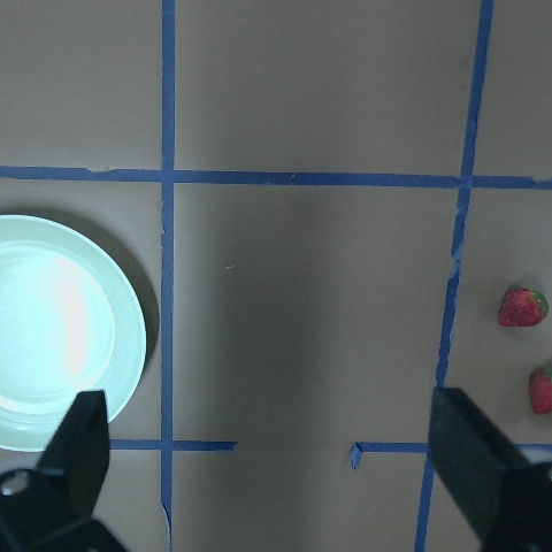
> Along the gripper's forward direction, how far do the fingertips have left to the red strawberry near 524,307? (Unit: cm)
26.9cm
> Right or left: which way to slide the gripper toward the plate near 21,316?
left
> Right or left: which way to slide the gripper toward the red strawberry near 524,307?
right
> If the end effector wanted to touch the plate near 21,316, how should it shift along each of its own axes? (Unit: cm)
18.9cm left, 5.5cm down, 27.4cm forward
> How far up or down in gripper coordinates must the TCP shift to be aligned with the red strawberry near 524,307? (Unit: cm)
4.3cm down
